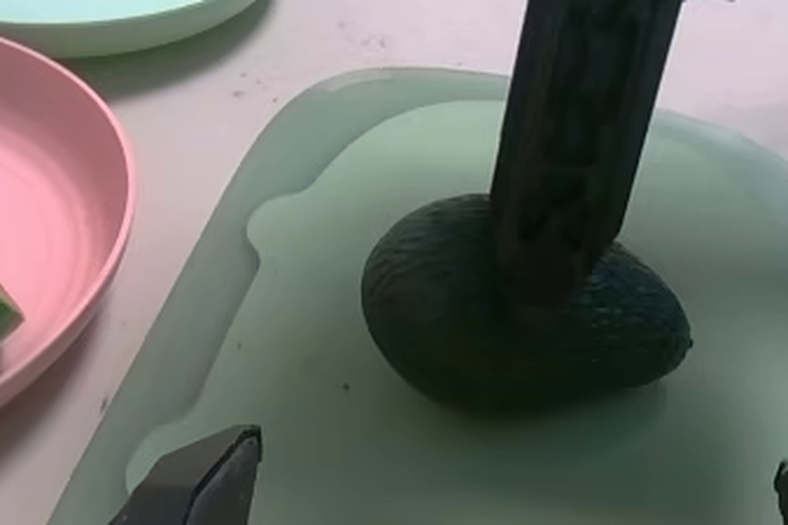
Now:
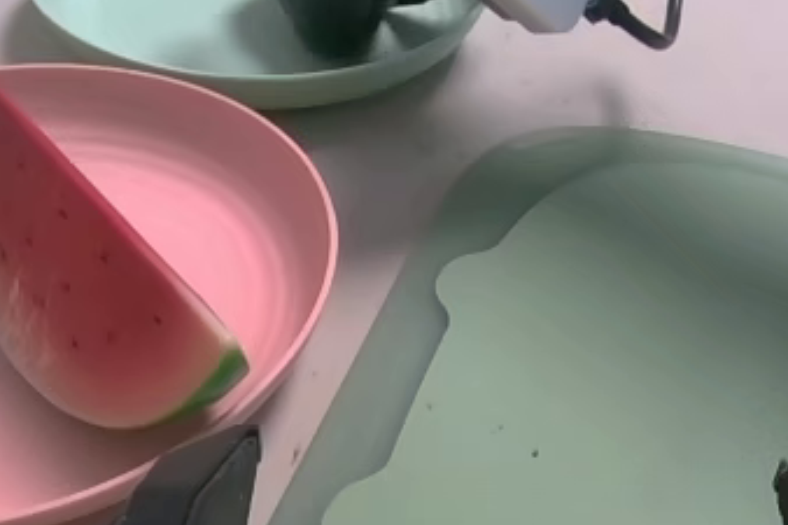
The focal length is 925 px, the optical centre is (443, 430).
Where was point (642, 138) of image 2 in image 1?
[456, 77]
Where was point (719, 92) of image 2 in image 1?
hidden
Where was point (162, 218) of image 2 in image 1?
out of view
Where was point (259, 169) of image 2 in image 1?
[56, 117]
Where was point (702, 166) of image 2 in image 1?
hidden
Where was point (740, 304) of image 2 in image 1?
hidden
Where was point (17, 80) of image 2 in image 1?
out of view
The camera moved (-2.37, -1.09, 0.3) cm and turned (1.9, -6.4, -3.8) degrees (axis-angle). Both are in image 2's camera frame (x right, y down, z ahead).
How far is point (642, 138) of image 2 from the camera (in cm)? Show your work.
In image 1: (456, 77)
Lens distortion: small
Without the rotation = (456, 77) rotated by (-1.9, 6.4, 3.8) degrees = (581, 114)
Disparity in x = 581 - 642 = -61 px
Pixels from centre = 581 - 443 = 138 px
Depth = (focal length * move right - pixels from centre * move ahead) / disparity = (925 * (-2.37) - 138 * 0.3) / (-61) = (-2192.25 - 41.4) / (-61) = -2233.65 / (-61) = 36.6 cm
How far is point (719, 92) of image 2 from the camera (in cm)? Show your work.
In image 1: hidden, so can't triangulate
Depth ~ 40.3 cm
